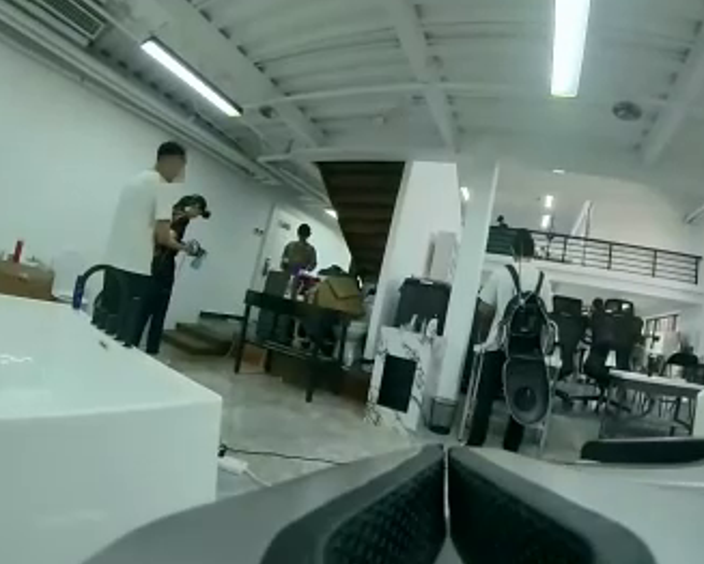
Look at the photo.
Q1. depth of pixel (623, 89)
A rough figure will do. Tell me briefly.
A1. About 174 centimetres from the camera.

Q2. Which sits in front relative to the camera, pixel (205, 494) or pixel (427, 289)? Answer in a sentence.
A2. It's pixel (205, 494).

Q3. What's the distance to pixel (435, 410) from the camera position? A rough figure will do. Tell me briefly.
A3. Roughly 280 centimetres.

Q4. checking depth order, pixel (575, 425) or pixel (690, 265) nearer the camera? Answer in a sentence.
A4. Pixel (575, 425) is the nearer one.

Q5. Has pixel (276, 156) got more than 1000 centimetres of space between it and the camera? (Y/N)
A5. N.

